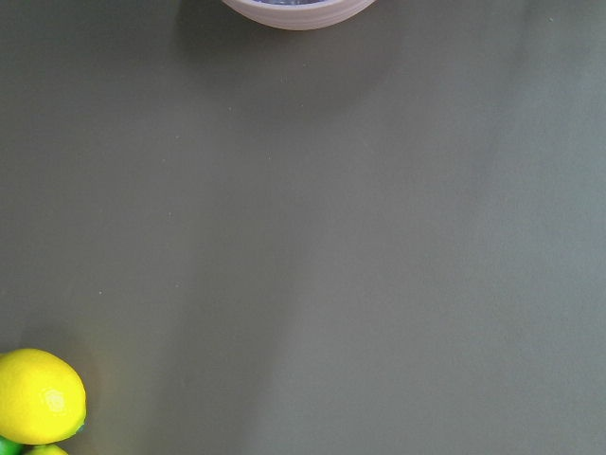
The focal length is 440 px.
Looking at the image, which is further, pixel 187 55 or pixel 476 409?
pixel 187 55

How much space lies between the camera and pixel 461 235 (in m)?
0.370

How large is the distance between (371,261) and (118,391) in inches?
9.88

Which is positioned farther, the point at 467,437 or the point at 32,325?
the point at 32,325

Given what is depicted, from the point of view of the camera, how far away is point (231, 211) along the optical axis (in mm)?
388

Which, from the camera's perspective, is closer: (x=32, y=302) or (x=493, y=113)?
(x=493, y=113)

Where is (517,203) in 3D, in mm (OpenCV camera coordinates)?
(179, -19, 367)

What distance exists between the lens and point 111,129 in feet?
1.317

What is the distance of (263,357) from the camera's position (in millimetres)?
378

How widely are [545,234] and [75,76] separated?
1.449 feet

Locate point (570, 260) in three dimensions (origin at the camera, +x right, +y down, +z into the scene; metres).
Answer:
(0.220, 0.028, 0.361)

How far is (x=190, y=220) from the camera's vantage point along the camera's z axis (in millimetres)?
391

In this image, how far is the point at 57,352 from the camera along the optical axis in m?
0.394

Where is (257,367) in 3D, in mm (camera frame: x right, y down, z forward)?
(-41, 122, 378)

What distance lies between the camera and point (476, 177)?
0.371 metres

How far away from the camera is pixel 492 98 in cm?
37.4

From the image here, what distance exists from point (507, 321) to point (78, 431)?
0.376 metres

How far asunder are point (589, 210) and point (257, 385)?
31.5 centimetres

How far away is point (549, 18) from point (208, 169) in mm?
322

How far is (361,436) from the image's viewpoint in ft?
1.206

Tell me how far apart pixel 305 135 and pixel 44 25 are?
272mm
